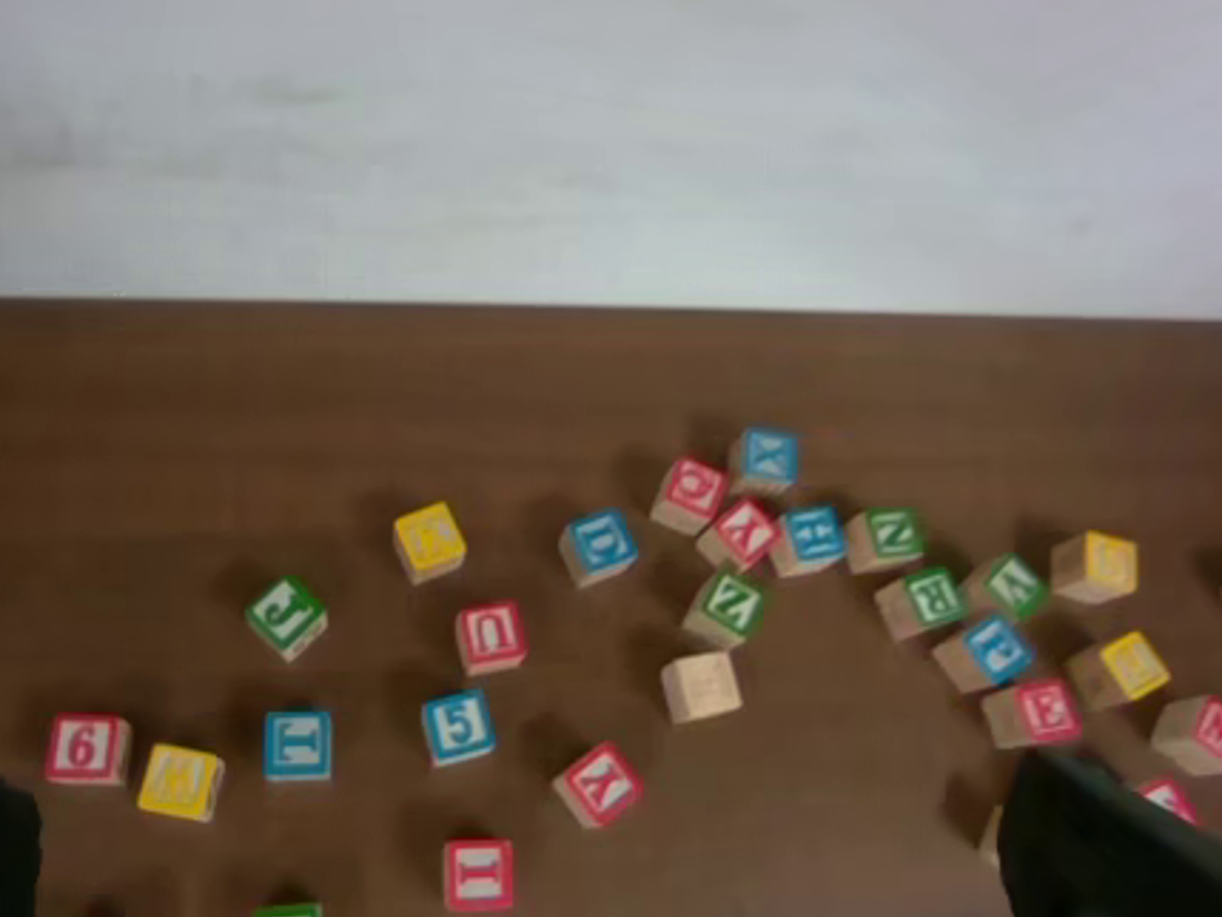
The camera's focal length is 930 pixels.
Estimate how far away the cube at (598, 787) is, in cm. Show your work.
True size ~ 3.7 cm
Edges: (569, 810), (628, 765)
Apparent size = sqrt((628 - 569)**2 + (810 - 765)**2) = 74 px
Depth = focal length * true size / apparent size = 930 * 3.7 / 74 = 46.5 cm
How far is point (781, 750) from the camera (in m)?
0.508
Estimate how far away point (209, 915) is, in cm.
44.6
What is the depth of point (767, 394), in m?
0.592
